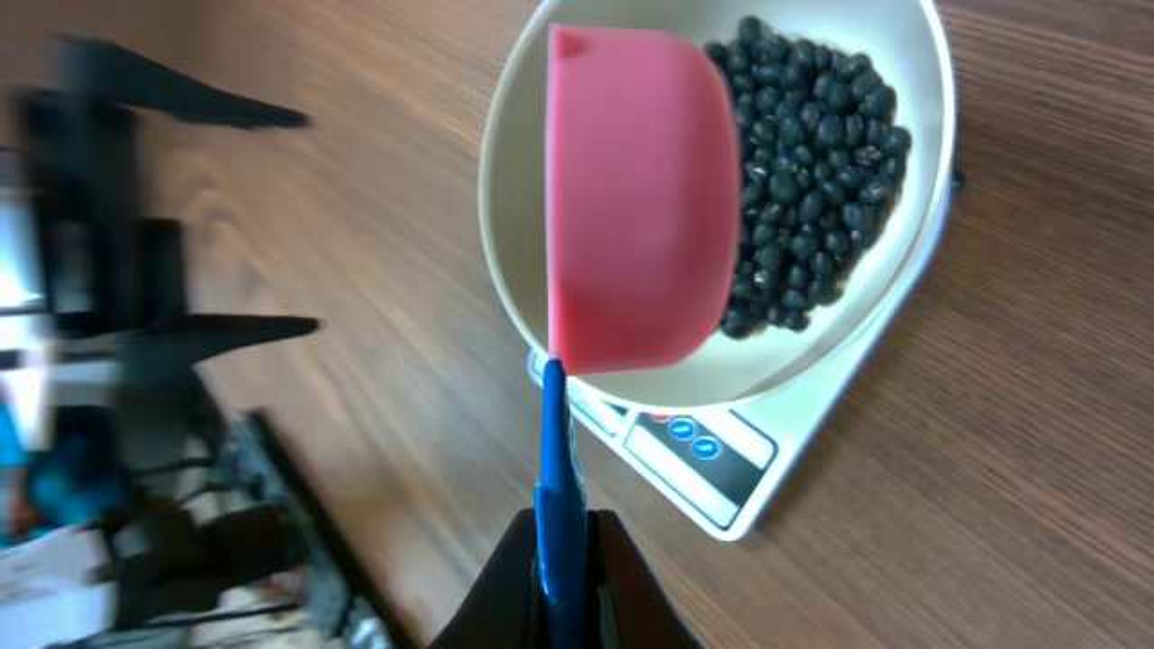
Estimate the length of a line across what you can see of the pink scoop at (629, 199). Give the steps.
True size ≈ 4.0 cm
Opposite edges: (547, 199), (738, 199)
Size in the image = 738 − 547 = 191 px
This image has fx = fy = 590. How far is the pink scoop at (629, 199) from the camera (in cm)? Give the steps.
Distance = focal length × true size ÷ size in the image = 590 × 4.0 ÷ 191 = 12.4 cm
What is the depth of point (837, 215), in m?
0.209
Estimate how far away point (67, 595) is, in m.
0.370
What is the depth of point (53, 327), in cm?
24.6
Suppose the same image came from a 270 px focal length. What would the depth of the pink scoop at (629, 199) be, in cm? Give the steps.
Distance = focal length × true size ÷ size in the image = 270 × 4.0 ÷ 191 = 5.7 cm
